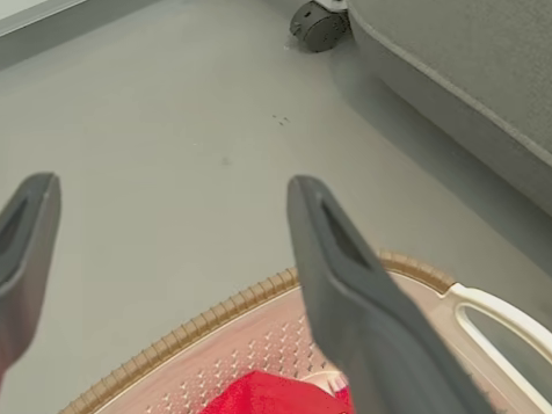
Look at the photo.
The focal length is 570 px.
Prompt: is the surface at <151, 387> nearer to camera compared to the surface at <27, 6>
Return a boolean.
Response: True

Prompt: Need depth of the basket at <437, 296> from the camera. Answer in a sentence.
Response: That's 34.4 cm.

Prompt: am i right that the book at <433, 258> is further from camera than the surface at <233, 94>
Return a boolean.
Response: I don't see any book in this image.

